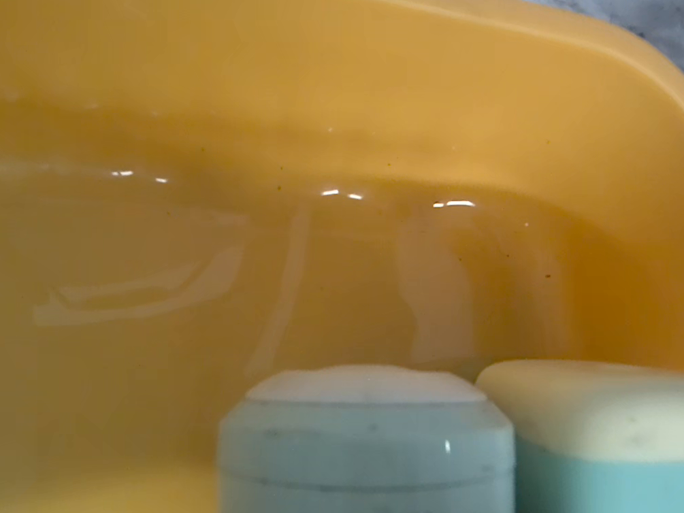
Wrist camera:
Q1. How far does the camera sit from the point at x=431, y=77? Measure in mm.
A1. 125 mm, roughly.

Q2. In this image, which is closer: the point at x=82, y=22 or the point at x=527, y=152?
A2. That's the point at x=82, y=22.

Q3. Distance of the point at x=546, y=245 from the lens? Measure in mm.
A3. Roughly 170 mm.

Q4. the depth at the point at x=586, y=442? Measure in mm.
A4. Looks like 82 mm.

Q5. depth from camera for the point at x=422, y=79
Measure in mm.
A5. Somewhere near 126 mm.

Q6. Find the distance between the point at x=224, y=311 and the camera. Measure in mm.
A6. It's roughly 144 mm from the lens.

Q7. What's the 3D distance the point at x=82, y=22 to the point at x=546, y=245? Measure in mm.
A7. Roughly 154 mm.

